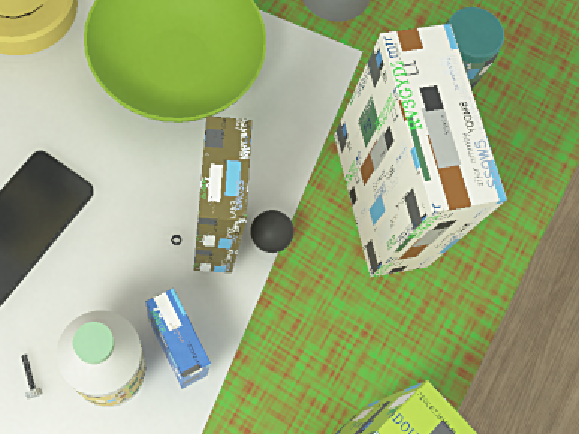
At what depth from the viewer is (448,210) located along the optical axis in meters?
0.626

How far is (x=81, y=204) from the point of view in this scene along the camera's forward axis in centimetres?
79.2

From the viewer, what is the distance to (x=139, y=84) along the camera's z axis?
33.19 inches

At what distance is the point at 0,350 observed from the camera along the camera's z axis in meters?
0.746

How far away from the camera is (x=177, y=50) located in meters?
0.863

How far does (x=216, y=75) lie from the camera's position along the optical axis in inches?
33.79

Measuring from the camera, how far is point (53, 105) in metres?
0.828

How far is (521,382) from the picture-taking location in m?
1.691
